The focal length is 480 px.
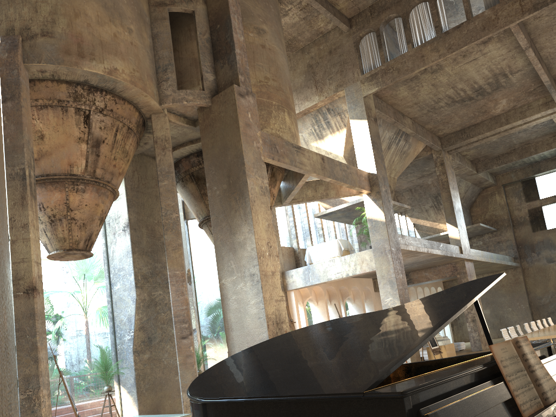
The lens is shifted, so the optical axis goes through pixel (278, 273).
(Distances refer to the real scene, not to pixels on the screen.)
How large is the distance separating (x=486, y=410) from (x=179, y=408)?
10.8 metres

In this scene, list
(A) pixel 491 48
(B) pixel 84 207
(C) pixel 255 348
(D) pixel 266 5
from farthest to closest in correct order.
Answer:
(A) pixel 491 48 → (D) pixel 266 5 → (B) pixel 84 207 → (C) pixel 255 348

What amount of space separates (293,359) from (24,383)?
20.1 ft

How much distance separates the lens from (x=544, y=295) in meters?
26.7

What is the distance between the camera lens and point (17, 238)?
6964mm

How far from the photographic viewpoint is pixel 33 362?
22.0 feet

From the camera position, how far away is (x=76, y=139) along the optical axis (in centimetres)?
842

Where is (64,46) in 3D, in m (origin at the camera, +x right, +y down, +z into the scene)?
(-3.48, -3.69, 7.78)

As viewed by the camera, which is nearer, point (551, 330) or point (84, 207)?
point (84, 207)

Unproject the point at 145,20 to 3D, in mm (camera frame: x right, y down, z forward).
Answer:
(-2596, -4930, 9330)

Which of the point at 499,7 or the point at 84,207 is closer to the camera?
the point at 84,207

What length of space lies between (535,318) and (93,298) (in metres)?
37.7

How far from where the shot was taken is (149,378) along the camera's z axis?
10.9 meters

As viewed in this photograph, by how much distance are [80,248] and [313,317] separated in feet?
158

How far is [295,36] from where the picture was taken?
1615cm

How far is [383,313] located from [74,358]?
45.0 m

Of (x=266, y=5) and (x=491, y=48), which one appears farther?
(x=491, y=48)

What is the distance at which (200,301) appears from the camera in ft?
170

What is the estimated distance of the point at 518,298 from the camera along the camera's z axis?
27225 millimetres

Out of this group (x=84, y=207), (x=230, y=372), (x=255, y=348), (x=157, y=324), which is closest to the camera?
(x=230, y=372)

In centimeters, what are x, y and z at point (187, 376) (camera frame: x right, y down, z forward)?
(-168, 191, 884)

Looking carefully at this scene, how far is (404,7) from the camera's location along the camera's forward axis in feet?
47.2

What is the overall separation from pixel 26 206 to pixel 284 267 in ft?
38.3
